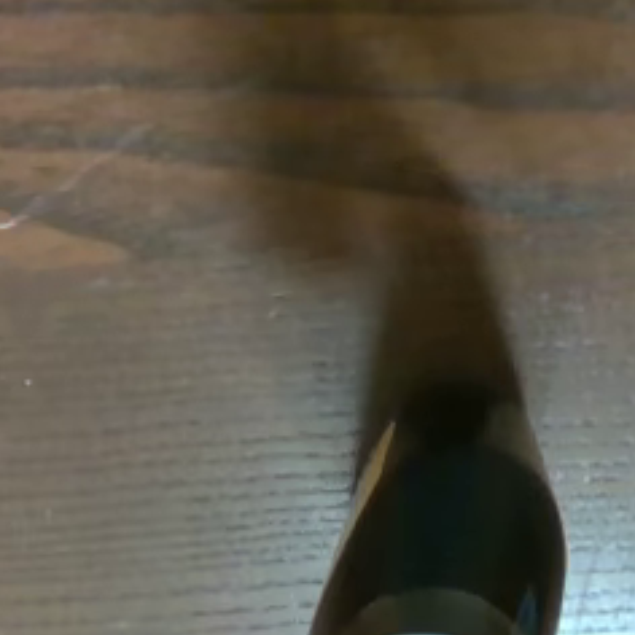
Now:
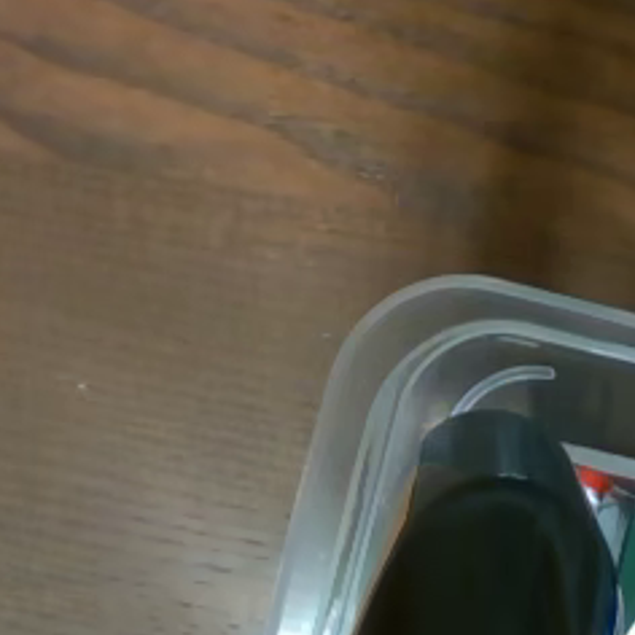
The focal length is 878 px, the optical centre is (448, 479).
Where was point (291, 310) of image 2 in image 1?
out of view
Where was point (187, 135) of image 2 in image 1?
out of view
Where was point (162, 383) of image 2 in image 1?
out of view
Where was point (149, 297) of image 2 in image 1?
out of view
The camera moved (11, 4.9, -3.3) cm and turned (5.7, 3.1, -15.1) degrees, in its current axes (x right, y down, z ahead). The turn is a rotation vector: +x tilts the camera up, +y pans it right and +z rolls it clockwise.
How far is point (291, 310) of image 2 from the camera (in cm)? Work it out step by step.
Same point in image 1: out of view, so can't triangulate
Depth by eye ≈ 21.8 cm
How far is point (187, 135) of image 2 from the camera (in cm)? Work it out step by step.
Same point in image 1: out of view, so can't triangulate
Depth by eye ≈ 21.0 cm
